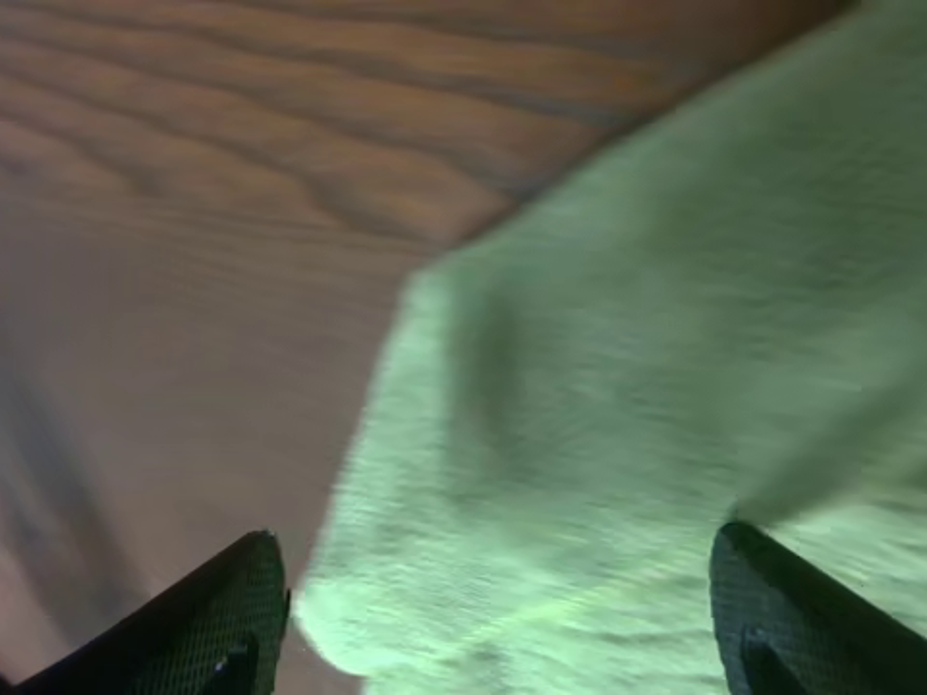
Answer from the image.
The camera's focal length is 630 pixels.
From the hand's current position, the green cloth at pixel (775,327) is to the right.
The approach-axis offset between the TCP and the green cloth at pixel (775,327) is 2.6 cm.
